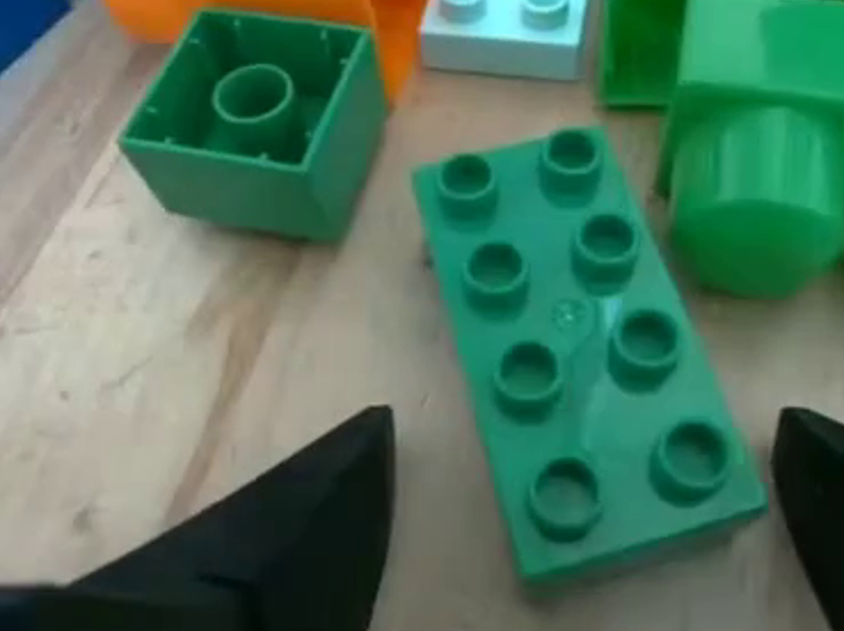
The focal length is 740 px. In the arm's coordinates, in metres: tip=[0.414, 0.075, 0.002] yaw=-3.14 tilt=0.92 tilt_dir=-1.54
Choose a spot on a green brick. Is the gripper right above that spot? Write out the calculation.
Green brick: at (586, 350)
Where the gripper would land: (588, 438)
Offset right in the image ≈ -0.001 m
Offset up in the image ≈ 0.008 m
Image right, in the arm's axes = (cos(yaw), sin(yaw)) = (cos(-3.14), sin(-3.14)) = (-1.000, -0.002)
Image up, in the arm's axes = (-sin(yaw), cos(yaw)) = (0.002, -1.000)
Move = offset right * image right + offset up * image up = -0.001 * (-1.000, -0.002) + 0.008 * (0.002, -1.000) = (0.001, -0.008) m
New position = tip + move = (0.414, 0.075) + (0.001, -0.008) = (0.415, 0.067) m
Length of the move = sqrt(0.001^2 + (-0.008)^2) = 0.008 m
Lined up (within 0.02 m)? 0.008 < 0.02, so yes
